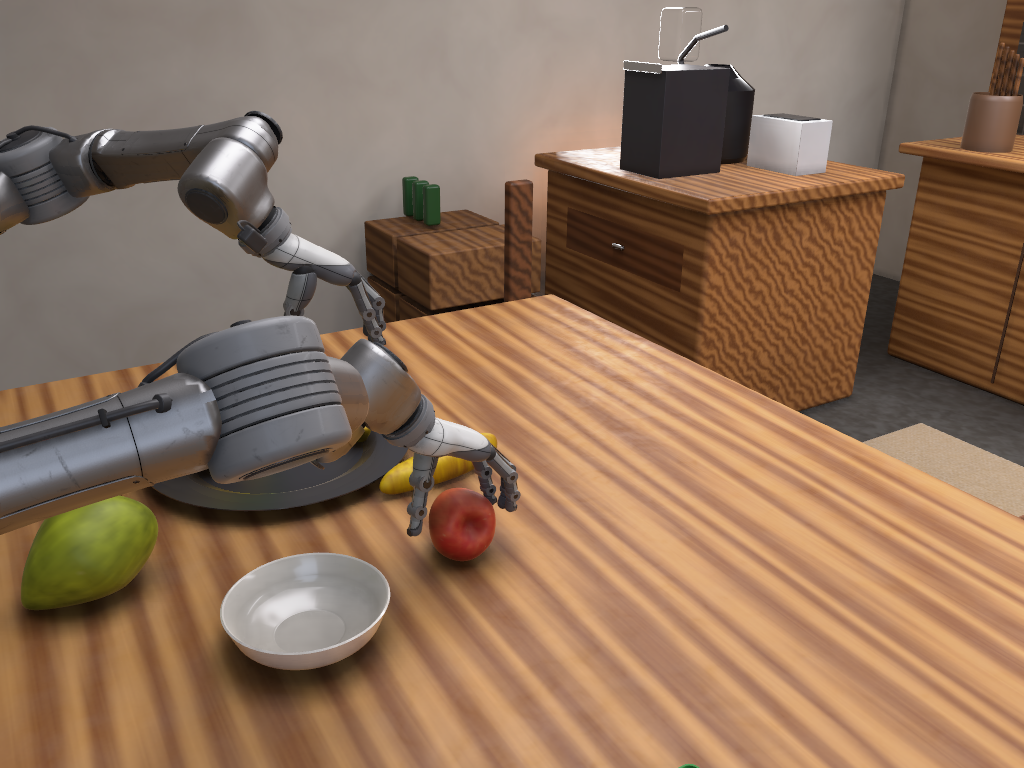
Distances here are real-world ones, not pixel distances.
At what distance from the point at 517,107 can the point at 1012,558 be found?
298.8 cm

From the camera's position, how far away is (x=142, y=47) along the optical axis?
2956 millimetres

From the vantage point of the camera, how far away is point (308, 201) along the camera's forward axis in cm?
341.9

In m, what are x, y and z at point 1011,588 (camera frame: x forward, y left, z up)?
(1.096, -0.605, -0.248)

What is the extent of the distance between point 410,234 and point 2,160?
222.1 cm

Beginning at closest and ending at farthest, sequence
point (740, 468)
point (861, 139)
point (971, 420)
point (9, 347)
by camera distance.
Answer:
point (740, 468) → point (9, 347) → point (971, 420) → point (861, 139)

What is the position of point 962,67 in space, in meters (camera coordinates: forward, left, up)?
(4.497, -2.239, 1.573)

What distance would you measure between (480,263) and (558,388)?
5.148 ft

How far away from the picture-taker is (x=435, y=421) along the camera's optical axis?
3.406 feet

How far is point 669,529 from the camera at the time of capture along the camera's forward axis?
3.970 feet

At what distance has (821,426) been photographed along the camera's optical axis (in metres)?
1.508

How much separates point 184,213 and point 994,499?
2.851 m

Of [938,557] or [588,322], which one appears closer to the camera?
[938,557]

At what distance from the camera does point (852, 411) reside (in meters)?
3.437

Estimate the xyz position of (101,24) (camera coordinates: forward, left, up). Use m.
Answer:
(2.874, 1.304, 1.142)

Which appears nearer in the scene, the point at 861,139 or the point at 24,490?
the point at 24,490

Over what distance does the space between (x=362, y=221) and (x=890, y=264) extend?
3.106 metres

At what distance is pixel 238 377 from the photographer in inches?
23.36

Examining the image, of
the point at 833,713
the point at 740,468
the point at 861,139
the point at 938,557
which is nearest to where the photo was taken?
the point at 833,713

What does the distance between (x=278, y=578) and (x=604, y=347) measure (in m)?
0.965

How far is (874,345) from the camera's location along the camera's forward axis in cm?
410.0

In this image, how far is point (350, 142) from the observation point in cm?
342.5
